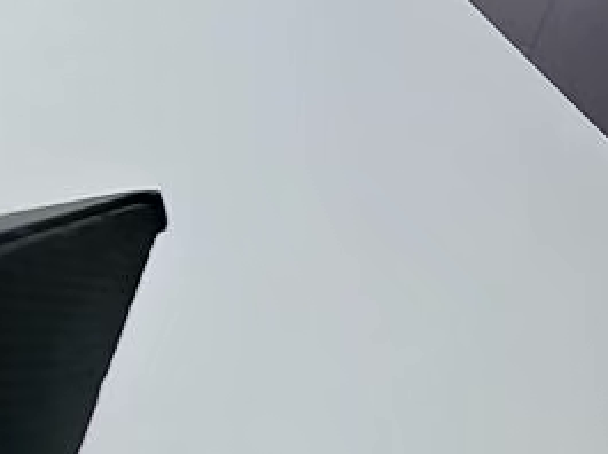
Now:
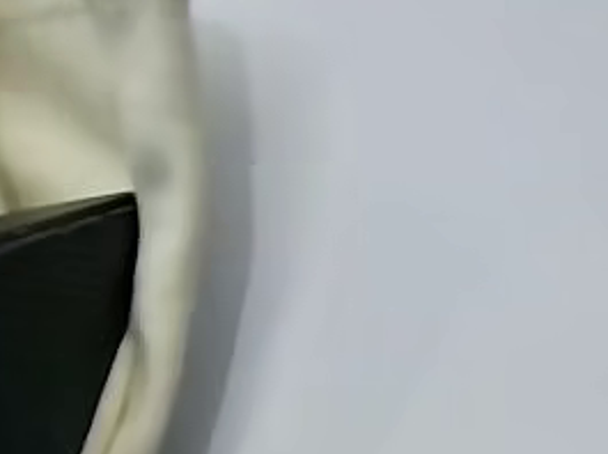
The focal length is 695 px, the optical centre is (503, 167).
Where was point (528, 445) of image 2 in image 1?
hidden
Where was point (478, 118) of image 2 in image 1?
[81, 176]
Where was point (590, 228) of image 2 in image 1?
[163, 254]
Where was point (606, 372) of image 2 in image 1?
[156, 348]
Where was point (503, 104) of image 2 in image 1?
[105, 168]
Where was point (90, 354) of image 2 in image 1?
on the gripper
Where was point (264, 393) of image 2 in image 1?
out of view
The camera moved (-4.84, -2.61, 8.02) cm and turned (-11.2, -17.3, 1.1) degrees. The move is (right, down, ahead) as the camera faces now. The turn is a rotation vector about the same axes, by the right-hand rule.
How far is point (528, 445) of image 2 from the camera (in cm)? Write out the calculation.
Same point in image 1: hidden, so can't triangulate
Estimated depth ~ 11.1 cm
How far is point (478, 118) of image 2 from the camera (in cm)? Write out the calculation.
Same point in image 1: (81, 176)
Lens distortion: small
Without the rotation = (81, 176) rotated by (11.2, 17.3, -1.1) degrees = (326, 50)
Shift in x = 326 - 478 = -152 px
Pixels from centre = 326 - 503 = -177 px
Depth = (focal length * move right - pixels from centre * move ahead) / shift = (695 * (-4.84) - (-177) * 8.02) / (-152) = (-3363.8 - (-1419.54)) / (-152) = -1944.26 / (-152) = 12.8 cm
